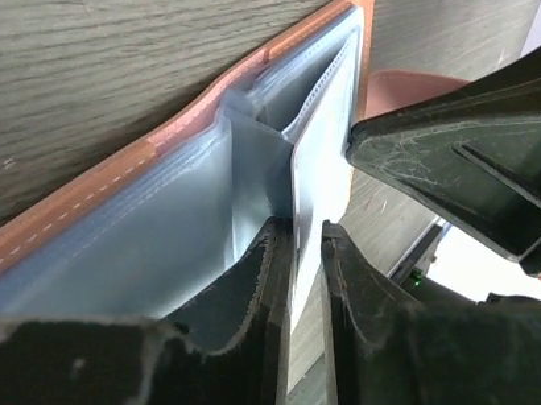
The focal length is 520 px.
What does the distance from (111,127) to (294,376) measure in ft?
0.741

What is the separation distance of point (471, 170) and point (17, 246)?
13.5cm

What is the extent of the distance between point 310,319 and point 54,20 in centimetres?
22.0

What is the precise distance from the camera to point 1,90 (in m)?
0.080

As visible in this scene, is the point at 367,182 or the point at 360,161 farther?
the point at 367,182

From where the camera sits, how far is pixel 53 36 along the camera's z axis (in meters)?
0.083

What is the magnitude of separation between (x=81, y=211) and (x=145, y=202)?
14 millimetres

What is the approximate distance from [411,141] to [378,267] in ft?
0.709

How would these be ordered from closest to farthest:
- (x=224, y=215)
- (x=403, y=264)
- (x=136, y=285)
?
1. (x=136, y=285)
2. (x=224, y=215)
3. (x=403, y=264)

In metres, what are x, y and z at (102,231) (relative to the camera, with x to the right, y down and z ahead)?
(-0.032, 0.005, 0.104)

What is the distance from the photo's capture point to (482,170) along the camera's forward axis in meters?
0.166

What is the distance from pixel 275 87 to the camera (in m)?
0.131

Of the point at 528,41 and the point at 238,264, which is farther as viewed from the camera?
the point at 528,41

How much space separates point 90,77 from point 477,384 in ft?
0.271

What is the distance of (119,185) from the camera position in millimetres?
106

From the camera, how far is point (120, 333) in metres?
0.035

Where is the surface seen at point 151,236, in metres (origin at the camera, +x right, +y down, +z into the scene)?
(-0.026, 0.007, 0.117)

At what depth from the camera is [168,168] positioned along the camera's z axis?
11.3cm

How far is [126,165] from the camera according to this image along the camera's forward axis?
10.6 cm

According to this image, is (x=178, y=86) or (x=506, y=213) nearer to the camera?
(x=178, y=86)

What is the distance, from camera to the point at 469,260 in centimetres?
67.7

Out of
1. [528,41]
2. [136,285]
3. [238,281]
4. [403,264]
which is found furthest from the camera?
[528,41]

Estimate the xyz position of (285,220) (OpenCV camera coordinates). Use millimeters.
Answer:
(4, 5, 141)
